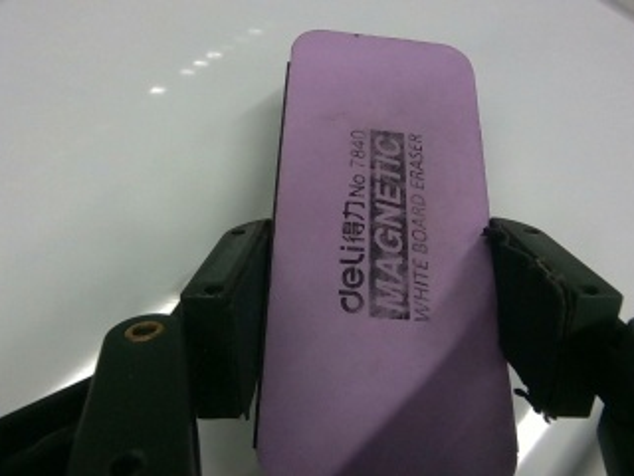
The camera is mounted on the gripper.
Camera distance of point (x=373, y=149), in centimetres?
9.6 centimetres.
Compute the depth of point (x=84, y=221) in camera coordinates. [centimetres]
13.1 centimetres.
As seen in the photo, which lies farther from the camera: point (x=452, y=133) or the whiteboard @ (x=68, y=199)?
The whiteboard @ (x=68, y=199).
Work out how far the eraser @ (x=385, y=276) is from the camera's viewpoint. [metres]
0.085 metres.
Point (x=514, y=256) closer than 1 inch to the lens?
No.
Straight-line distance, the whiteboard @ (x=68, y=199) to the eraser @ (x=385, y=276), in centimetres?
10.3 centimetres.
